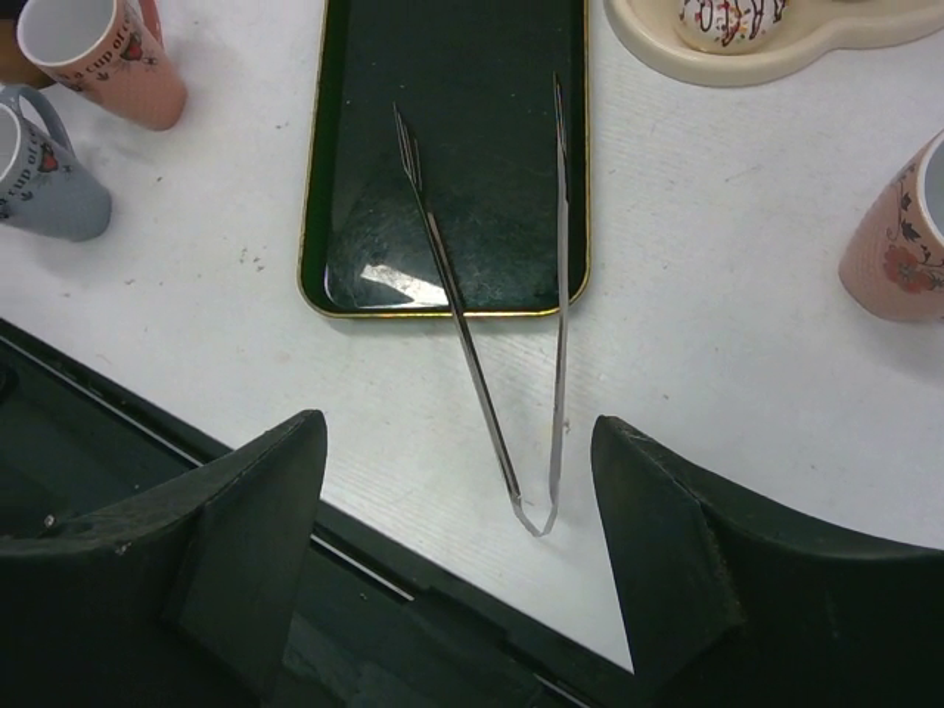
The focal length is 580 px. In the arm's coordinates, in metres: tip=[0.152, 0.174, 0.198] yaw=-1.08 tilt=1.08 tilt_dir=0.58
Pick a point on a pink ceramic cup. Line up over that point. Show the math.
Pink ceramic cup: pixel (93, 44)
Where the gripper would land: (519, 453)
Offset right in the picture ≈ -0.268 m
Offset up in the picture ≈ 0.261 m
Picture right, in the arm's axes = (cos(yaw), sin(yaw)) = (cos(-1.08), sin(-1.08)) = (0.471, -0.882)
Picture up, in the arm's axes = (-sin(yaw), cos(yaw)) = (0.882, 0.471)
Move = offset right * picture right + offset up * picture up = -0.268 * (0.471, -0.882) + 0.261 * (0.882, 0.471) = (0.104, 0.359) m
New position = tip + move = (0.152, 0.174) + (0.104, 0.359) = (0.256, 0.533) m
Length of the move = sqrt(0.104^2 + 0.359^2) = 0.374 m
Lined up before the move (within 0.02 m)? 0.374 >= 0.02, so no
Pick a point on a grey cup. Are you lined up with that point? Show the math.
Grey cup: pixel (50, 198)
Where the gripper would land: (519, 453)
Offset right in the picture ≈ -0.301 m
Offset up in the picture ≈ 0.164 m
Picture right, in the arm's axes = (cos(yaw), sin(yaw)) = (cos(-1.08), sin(-1.08)) = (0.471, -0.882)
Picture up, in the arm's axes = (-sin(yaw), cos(yaw)) = (0.882, 0.471)
Move = offset right * picture right + offset up * picture up = -0.301 * (0.471, -0.882) + 0.164 * (0.882, 0.471) = (0.003, 0.343) m
New position = tip + move = (0.152, 0.174) + (0.003, 0.343) = (0.155, 0.517) m
Length of the move = sqrt(0.003^2 + 0.343^2) = 0.343 m
Lined up (within 0.02 m)? 0.343 >= 0.02, so no
